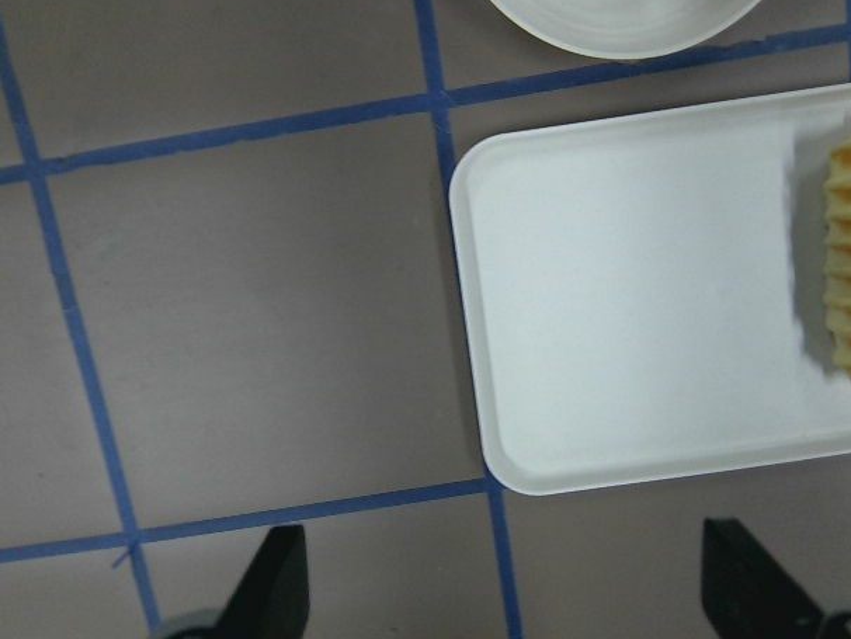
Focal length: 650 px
1. Robot, is the white tray seen at (641, 252) under 6 inches from your finger tips?
A: No B: Yes
A
